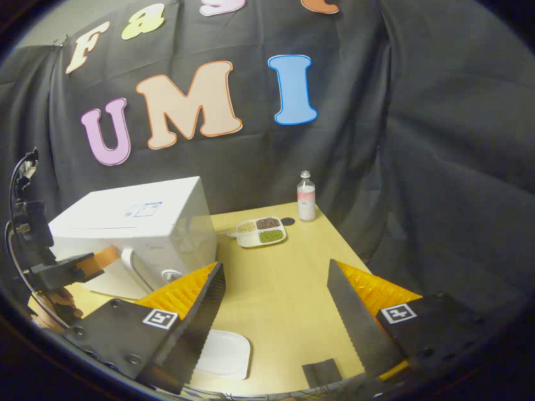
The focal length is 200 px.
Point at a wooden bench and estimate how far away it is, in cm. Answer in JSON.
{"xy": [279, 284], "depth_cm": 42.9}
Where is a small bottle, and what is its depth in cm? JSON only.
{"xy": [305, 195], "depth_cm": 65.0}
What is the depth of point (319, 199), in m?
0.843
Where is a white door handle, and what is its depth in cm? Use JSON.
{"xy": [131, 268], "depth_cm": 25.7}
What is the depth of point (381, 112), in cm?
70.7
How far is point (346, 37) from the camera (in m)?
0.585
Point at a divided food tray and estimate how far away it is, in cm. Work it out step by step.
Pixel: (260, 231)
Endpoints: (232, 236), (285, 228)
Size in pixels = sqrt((285 - 232)^2 + (236 - 228)^2) = 54 px
True size: about 17.4 cm
Depth = focal length * true size / size in pixels = 200 * 17.4 / 54 = 64.4 cm
